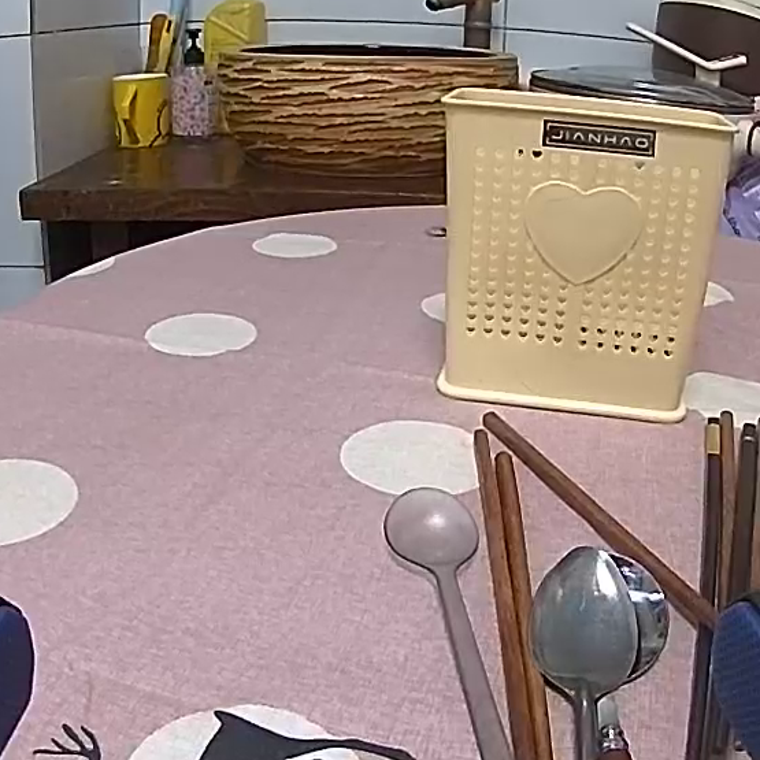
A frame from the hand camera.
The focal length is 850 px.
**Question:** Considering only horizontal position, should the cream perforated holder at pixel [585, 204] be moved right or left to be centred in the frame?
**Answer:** Left.

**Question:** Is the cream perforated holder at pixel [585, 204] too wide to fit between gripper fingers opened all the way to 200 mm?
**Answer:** No.

